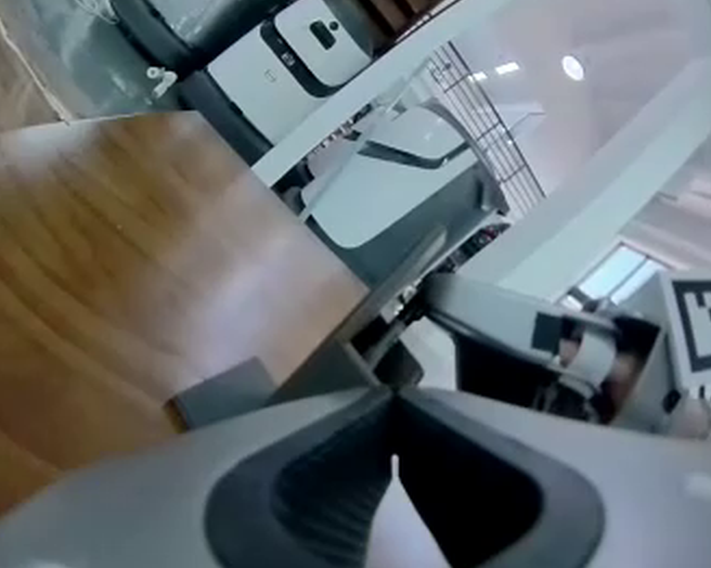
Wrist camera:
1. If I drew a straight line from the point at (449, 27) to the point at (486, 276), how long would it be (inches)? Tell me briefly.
Around 36.7 inches, point to point.
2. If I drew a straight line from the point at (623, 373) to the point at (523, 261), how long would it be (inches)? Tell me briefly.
Around 41.7 inches, point to point.
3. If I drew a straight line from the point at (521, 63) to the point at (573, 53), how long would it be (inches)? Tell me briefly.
Around 42.8 inches, point to point.
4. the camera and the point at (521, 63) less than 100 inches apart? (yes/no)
no
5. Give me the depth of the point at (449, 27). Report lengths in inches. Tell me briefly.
Somewhere near 35.1 inches.
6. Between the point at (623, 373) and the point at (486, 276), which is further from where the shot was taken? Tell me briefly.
Farther: the point at (486, 276)
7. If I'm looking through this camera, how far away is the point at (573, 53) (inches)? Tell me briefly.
I'd say 175.9 inches.
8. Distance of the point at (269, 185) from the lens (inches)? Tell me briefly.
44.3 inches.
